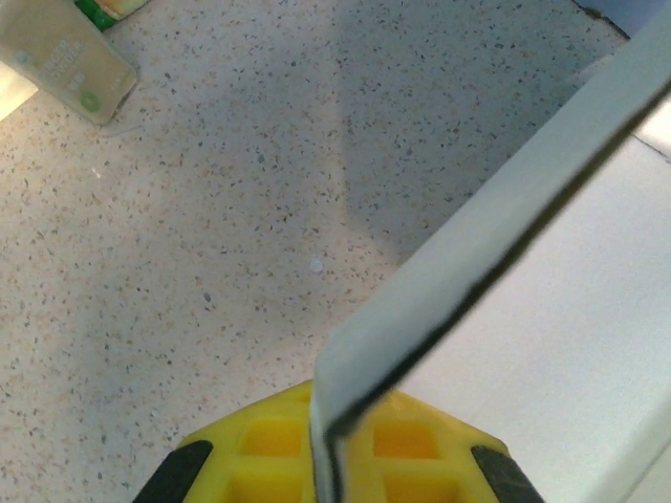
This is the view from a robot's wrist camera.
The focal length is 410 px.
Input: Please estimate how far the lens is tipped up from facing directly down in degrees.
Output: 11 degrees
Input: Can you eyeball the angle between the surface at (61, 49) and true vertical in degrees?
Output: 0 degrees
